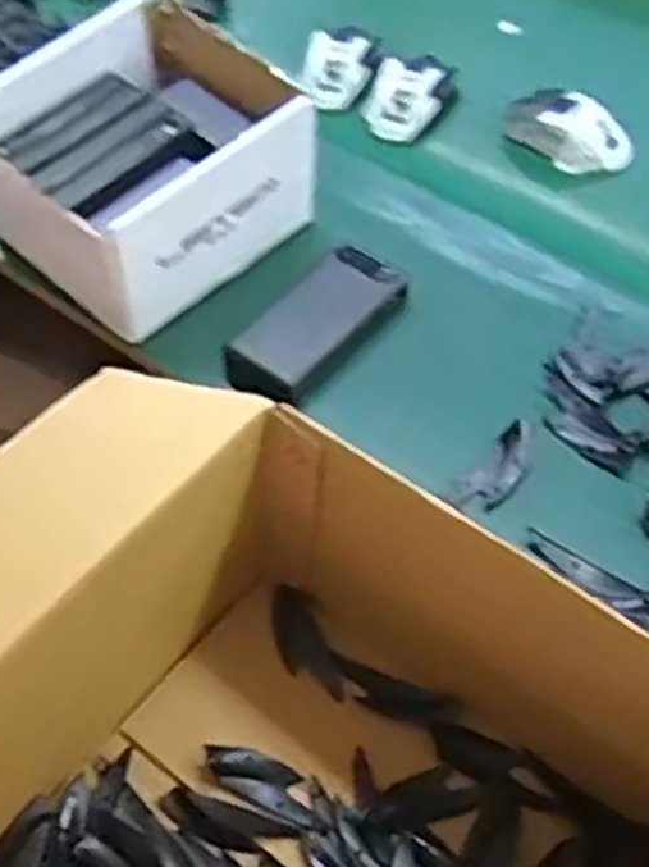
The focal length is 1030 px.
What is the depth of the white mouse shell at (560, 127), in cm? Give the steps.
Endpoints: (515, 99), (626, 168)
Physical span ≈ 11.8 cm
Span in pixels = √((626 - 515)² + (168 - 99)²) = 131 px
Depth = focal length × physical span / span in pixels = 1030 × 11.8 / 131 = 92.8 cm
